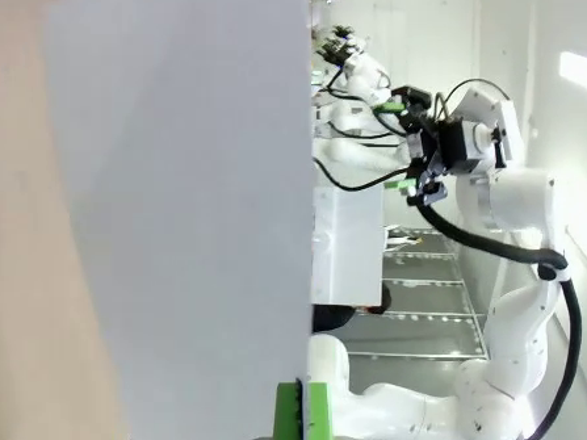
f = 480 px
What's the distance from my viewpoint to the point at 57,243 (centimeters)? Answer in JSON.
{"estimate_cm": 36.7}

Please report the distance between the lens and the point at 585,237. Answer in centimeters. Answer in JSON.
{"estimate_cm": 274.2}

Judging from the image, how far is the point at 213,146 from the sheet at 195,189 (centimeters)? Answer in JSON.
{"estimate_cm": 1.7}

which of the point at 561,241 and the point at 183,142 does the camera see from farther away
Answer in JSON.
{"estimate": "point at 561,241"}

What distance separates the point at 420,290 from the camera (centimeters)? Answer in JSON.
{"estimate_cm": 511.7}

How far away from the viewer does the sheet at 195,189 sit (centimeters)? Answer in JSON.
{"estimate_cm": 15.1}

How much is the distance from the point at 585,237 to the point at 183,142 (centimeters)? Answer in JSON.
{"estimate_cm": 325.9}

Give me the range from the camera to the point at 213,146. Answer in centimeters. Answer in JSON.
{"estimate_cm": 14.2}

